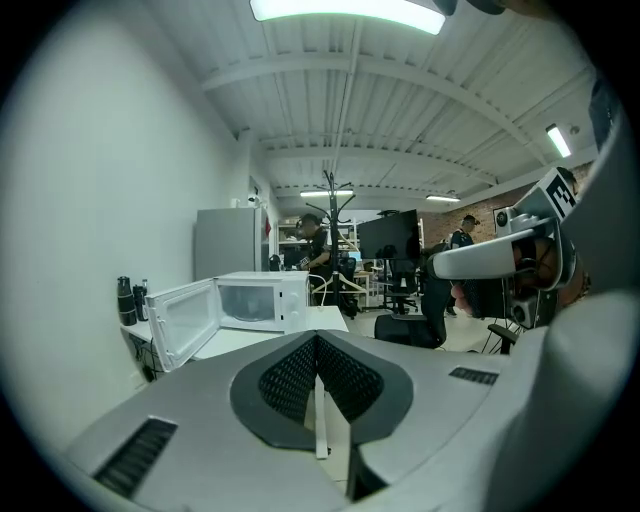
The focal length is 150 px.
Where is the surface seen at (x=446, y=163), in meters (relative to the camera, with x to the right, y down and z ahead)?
(2.669, -1.925, 2.317)

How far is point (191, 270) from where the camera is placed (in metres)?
1.015

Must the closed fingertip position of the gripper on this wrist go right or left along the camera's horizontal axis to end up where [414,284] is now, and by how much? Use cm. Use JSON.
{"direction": "right", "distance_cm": 176.4}

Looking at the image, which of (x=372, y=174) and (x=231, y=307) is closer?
(x=231, y=307)

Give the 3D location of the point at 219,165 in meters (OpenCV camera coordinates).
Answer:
(-1.088, -0.981, 1.333)

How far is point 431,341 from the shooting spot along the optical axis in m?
0.883

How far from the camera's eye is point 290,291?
1.933 feet

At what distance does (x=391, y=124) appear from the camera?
1.663 m

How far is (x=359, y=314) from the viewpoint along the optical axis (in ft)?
8.292

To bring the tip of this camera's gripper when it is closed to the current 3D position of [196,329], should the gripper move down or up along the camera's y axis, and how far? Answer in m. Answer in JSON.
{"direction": "down", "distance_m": 0.235}

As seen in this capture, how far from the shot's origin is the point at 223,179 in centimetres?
144.2

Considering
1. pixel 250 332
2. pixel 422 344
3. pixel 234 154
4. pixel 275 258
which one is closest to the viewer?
pixel 250 332

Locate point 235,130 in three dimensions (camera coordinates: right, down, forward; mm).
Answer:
(-1178, -1760, 1607)

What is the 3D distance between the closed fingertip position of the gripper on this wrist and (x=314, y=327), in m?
0.653

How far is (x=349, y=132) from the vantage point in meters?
1.918

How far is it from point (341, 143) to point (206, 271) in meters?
2.669

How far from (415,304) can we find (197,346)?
3373mm

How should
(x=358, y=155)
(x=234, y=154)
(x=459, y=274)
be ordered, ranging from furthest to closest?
(x=358, y=155) → (x=234, y=154) → (x=459, y=274)

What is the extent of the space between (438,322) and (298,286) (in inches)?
42.31

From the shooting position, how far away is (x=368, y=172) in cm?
311.5

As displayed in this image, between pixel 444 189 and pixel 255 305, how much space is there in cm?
532.5

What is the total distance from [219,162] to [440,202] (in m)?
5.875

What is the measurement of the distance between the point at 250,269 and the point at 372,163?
119.13 inches

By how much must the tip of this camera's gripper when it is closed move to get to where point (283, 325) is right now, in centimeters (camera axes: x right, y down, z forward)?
(-16.4, 25.5, 50.6)

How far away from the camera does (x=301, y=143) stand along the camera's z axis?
216.6cm

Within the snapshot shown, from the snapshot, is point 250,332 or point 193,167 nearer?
point 250,332

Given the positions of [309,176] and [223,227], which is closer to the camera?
[223,227]
